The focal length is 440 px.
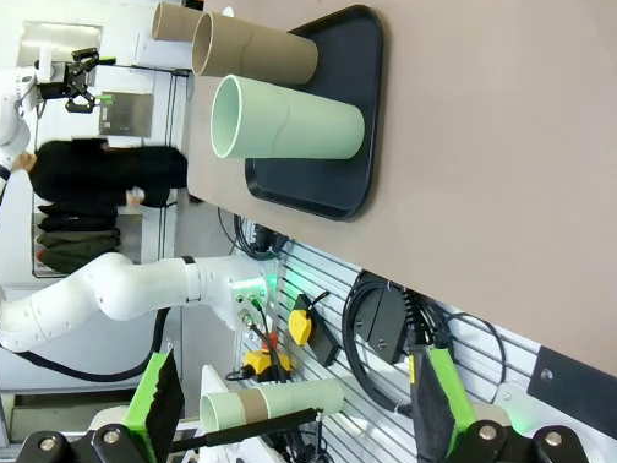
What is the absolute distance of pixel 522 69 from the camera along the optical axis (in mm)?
319

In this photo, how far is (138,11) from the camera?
365.8cm

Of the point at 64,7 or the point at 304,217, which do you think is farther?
the point at 64,7

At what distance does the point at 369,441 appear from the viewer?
708mm

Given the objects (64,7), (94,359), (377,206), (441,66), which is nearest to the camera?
(441,66)

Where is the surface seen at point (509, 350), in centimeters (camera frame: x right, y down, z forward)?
(24.7, 14.4, 48.8)

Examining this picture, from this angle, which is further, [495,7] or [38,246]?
[38,246]

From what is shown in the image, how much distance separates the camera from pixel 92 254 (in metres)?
3.625

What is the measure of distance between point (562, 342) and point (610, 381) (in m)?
0.143

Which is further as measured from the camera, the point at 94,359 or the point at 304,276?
the point at 94,359

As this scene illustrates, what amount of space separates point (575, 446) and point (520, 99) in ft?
1.012

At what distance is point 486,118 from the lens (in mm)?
355

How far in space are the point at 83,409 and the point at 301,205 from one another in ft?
15.885

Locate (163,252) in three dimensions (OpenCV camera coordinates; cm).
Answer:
(-143.8, 21.2, 421.9)

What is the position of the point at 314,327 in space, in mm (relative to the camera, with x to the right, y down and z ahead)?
(11, 187, 844)

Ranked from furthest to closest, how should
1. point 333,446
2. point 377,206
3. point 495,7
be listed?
point 333,446 → point 377,206 → point 495,7

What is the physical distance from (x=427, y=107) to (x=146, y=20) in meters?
4.148

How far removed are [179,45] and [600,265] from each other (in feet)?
13.550

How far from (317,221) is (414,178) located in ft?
0.606

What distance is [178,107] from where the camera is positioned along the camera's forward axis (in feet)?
13.182

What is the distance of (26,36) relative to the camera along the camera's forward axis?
3201mm

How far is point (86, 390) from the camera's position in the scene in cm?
406.6

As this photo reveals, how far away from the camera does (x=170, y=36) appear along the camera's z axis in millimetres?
829
